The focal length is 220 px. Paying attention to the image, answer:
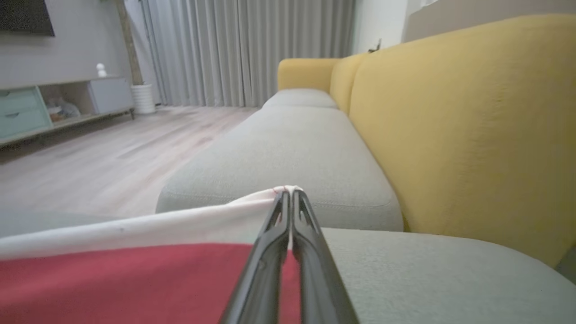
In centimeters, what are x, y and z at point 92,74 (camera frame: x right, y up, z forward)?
(-217.2, 117.8, 236.9)

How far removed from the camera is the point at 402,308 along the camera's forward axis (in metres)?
0.206

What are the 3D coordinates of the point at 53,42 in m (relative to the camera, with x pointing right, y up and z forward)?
(-2.215, 1.298, 1.942)

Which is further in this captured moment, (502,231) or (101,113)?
(101,113)

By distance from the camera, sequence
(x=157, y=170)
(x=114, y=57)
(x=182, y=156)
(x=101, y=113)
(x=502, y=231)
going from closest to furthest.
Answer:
(x=502, y=231) → (x=157, y=170) → (x=182, y=156) → (x=101, y=113) → (x=114, y=57)

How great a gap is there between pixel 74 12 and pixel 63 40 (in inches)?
13.57

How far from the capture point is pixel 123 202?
1041 mm

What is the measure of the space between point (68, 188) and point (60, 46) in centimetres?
189.1

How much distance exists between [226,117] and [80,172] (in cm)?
166.5

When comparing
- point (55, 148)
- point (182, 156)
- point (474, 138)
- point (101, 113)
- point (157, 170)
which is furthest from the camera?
point (101, 113)

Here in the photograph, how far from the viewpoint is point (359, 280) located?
23.7 cm

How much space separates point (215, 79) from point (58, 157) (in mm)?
2309

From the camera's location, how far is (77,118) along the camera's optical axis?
2.010m

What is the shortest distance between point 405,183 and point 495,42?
31.3 cm

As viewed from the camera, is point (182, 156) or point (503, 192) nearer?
point (503, 192)

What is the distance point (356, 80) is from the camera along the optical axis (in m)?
1.253

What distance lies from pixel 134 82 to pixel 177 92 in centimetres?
71.4

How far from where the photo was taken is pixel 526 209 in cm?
37.3

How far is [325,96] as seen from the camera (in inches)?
76.02

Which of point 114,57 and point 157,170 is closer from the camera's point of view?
point 157,170

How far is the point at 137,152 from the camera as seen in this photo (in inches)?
64.59

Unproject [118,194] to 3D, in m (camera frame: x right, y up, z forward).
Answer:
(-0.864, -0.071, 1.108)

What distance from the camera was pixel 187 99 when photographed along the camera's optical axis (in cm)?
347.5
